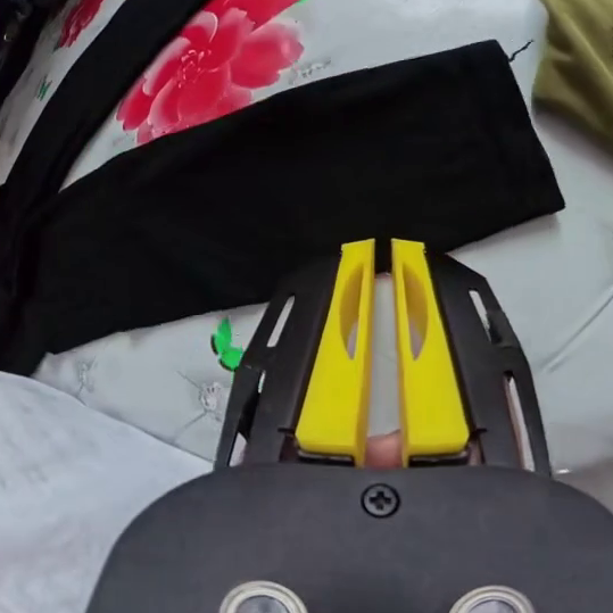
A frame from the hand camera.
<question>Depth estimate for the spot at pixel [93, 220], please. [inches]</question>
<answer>10.1 in.</answer>
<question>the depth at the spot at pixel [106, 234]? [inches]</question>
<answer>9.9 in.</answer>
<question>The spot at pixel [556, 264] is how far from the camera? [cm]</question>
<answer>13.2 cm.</answer>
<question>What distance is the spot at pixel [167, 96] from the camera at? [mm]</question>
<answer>219 mm.</answer>
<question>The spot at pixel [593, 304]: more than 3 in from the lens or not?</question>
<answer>Yes.</answer>
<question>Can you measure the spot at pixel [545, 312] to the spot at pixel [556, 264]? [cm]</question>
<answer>2.7 cm.</answer>
